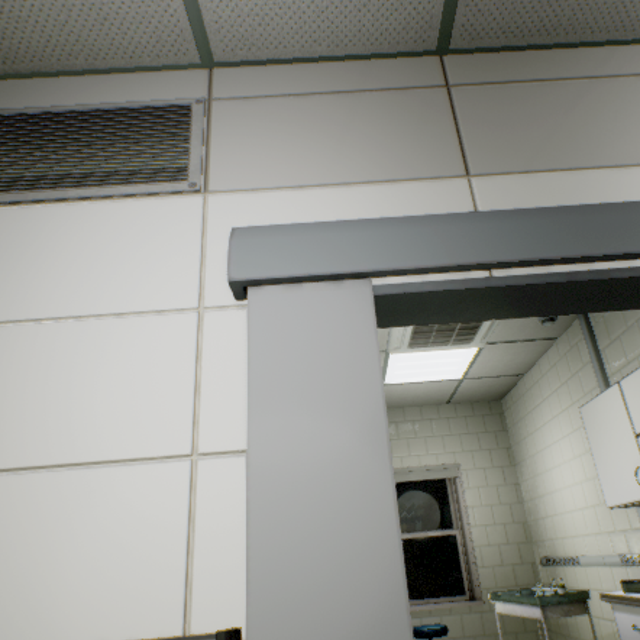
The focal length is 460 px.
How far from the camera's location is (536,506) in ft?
17.5

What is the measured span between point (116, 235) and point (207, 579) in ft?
4.03

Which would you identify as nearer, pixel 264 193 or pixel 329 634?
pixel 329 634

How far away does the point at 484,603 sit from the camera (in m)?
5.13

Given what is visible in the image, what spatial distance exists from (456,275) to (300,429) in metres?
0.77

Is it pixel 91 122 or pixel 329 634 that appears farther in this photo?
pixel 91 122

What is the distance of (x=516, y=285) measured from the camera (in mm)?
1540

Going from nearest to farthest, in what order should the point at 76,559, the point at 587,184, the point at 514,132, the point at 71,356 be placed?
1. the point at 76,559
2. the point at 71,356
3. the point at 587,184
4. the point at 514,132

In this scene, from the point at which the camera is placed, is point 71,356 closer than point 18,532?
No

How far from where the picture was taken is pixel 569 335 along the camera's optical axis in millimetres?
4494

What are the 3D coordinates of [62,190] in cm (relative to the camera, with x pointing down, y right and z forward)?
(-47, -95, 188)

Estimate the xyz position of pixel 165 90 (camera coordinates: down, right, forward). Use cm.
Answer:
(-94, -64, 214)

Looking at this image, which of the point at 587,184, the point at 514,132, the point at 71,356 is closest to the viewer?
the point at 71,356

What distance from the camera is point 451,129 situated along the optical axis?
1.95m

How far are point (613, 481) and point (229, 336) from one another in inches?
121

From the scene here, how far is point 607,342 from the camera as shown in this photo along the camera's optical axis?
12.6 feet

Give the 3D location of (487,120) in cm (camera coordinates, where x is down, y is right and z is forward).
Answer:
(-79, 69, 196)

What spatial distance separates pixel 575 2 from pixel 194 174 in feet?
5.48

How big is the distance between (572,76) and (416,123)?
74 cm

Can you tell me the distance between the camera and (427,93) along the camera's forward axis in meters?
2.05

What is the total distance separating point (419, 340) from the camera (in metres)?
4.43

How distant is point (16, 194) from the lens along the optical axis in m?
1.88

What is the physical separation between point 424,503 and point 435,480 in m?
0.35
